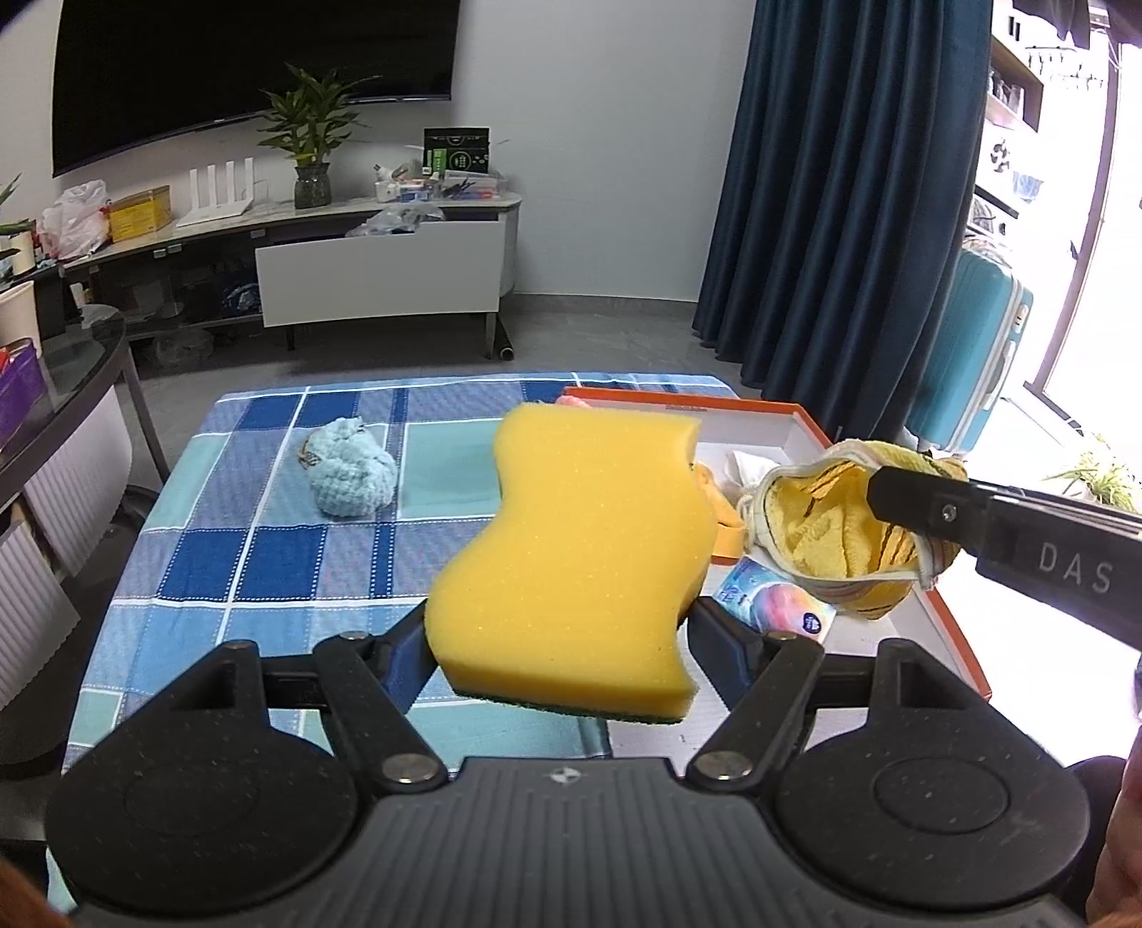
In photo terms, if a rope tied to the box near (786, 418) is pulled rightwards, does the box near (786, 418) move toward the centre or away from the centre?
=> away from the centre
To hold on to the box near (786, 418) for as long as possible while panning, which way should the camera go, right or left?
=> right
